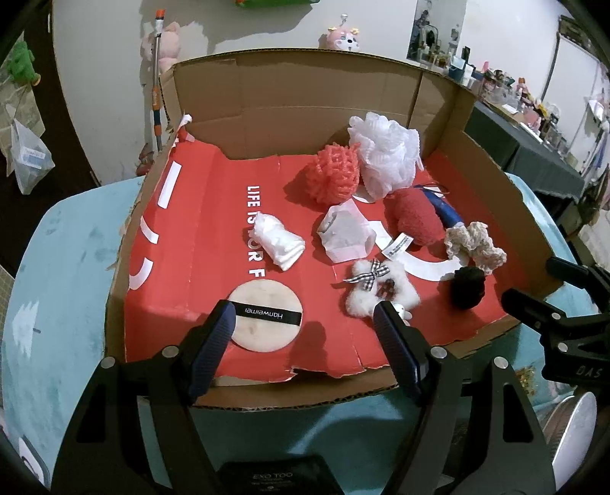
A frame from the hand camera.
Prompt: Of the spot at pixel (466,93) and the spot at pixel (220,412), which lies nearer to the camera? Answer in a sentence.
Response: Looking at the spot at pixel (466,93) and the spot at pixel (220,412), the camera sits closer to the spot at pixel (220,412).

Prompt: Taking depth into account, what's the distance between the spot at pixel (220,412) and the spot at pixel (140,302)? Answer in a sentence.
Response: The real-world distance between the spot at pixel (220,412) and the spot at pixel (140,302) is approximately 3.6 inches.

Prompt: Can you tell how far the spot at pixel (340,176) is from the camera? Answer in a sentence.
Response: The distance between the lens and the spot at pixel (340,176) is 7.5 inches.

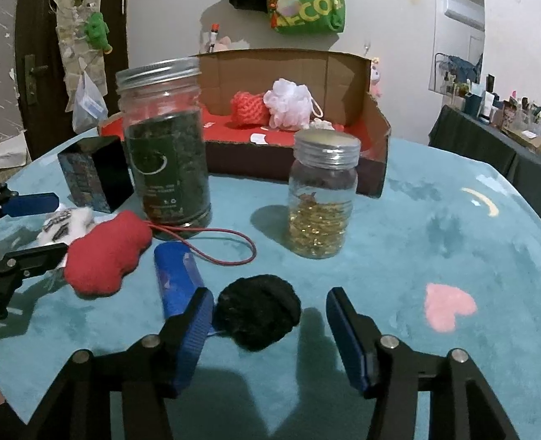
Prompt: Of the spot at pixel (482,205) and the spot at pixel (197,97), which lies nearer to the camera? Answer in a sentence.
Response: Looking at the spot at pixel (482,205) and the spot at pixel (197,97), the camera sits closer to the spot at pixel (197,97).

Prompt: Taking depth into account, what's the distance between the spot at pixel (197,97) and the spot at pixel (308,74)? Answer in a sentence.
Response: The real-world distance between the spot at pixel (197,97) and the spot at pixel (308,74) is approximately 13.1 inches.

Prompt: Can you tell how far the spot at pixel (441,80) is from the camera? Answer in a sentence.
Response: The distance between the lens and the spot at pixel (441,80) is 34.9 inches.

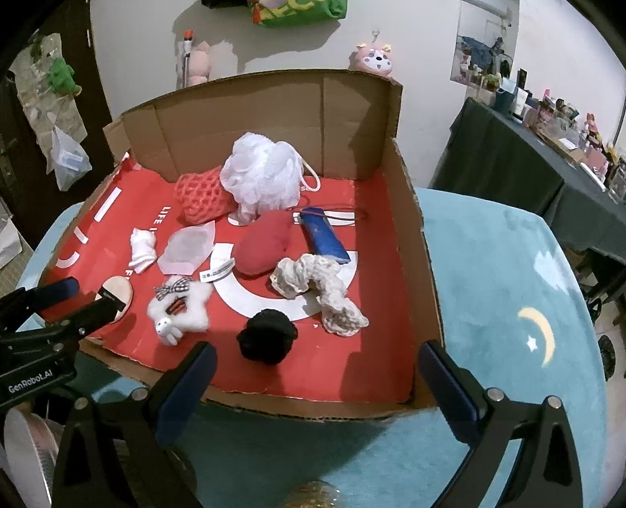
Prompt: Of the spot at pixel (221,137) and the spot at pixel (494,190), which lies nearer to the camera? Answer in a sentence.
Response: Looking at the spot at pixel (221,137) and the spot at pixel (494,190), the camera sits closer to the spot at pixel (221,137).

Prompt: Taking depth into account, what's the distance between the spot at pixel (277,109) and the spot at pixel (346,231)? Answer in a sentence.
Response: The real-world distance between the spot at pixel (277,109) and the spot at pixel (346,231) is approximately 6.1 inches.

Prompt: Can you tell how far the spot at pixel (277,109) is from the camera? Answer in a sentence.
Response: The distance between the lens and the spot at pixel (277,109) is 9.2 inches.

